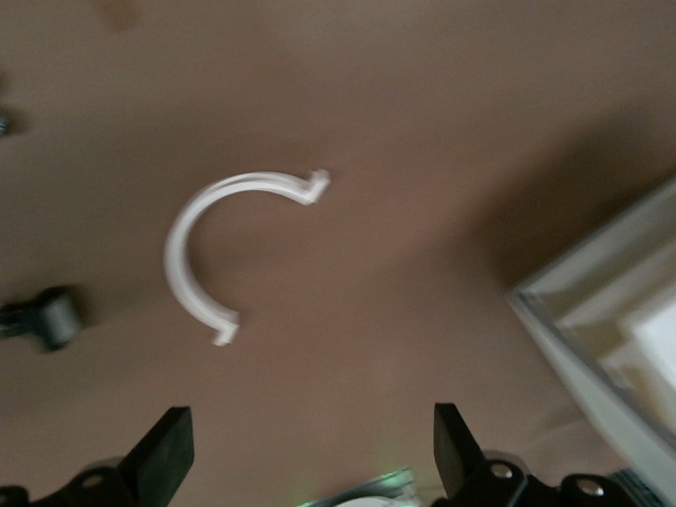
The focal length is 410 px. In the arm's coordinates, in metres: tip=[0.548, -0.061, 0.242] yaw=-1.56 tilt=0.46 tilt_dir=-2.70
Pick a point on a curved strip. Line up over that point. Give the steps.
Curved strip: at (179, 255)
Going straight down, the gripper lands at: (273, 199)
Offset right in the picture ≈ -0.089 m
Offset up in the picture ≈ -0.039 m
Picture right, in the arm's axes = (cos(yaw), sin(yaw)) = (cos(-1.56), sin(-1.56)) = (0.011, -1.000)
Picture up, in the arm's axes = (-sin(yaw), cos(yaw)) = (1.000, 0.011)
Move = offset right · picture right + offset up · picture up = -0.089 · (0.011, -1.000) + (-0.039) · (1.000, 0.011) = (-0.040, 0.089) m
Target = tip + move = (0.548, -0.061) + (-0.040, 0.089) = (0.508, 0.028) m
Length of the move = √((-0.040)² + 0.089²) = 0.098 m
Lined up before the move (within 0.02 m)? 0.098 ≥ 0.02, so no
